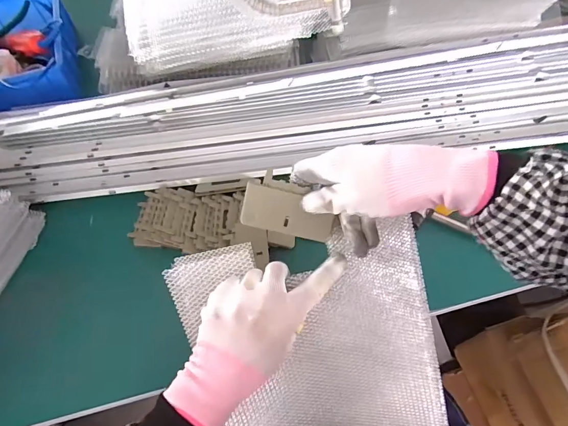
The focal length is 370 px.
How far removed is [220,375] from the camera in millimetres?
317

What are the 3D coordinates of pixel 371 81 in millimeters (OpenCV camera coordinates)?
(136, -203, 567)

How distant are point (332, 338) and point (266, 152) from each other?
302 millimetres

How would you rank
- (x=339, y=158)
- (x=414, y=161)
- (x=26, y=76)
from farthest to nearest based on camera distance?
(x=26, y=76) > (x=339, y=158) > (x=414, y=161)

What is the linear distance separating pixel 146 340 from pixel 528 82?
0.71 metres

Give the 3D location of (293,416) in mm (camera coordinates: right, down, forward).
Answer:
(12, 239, 430)

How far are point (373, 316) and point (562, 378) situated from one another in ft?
1.28

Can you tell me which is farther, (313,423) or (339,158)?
(313,423)

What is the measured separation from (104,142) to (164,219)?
173 millimetres

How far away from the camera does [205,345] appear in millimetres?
330

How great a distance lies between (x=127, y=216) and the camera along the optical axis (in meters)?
0.56

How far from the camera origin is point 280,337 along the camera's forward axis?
1.078 ft

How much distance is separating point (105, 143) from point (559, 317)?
0.76 metres

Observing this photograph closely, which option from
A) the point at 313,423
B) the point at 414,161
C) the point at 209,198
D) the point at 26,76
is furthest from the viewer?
the point at 26,76

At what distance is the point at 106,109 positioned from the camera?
0.55 m

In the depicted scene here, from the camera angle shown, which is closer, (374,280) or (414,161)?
(414,161)

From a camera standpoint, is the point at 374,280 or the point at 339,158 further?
the point at 374,280

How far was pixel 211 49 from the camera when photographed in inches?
19.58

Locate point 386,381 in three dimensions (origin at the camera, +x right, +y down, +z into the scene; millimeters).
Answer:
(119, 195, 423)

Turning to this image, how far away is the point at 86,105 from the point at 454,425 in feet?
2.25

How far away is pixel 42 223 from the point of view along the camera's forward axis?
0.54 metres

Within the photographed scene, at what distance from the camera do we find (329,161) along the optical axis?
0.31 metres

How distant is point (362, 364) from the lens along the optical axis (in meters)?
0.42
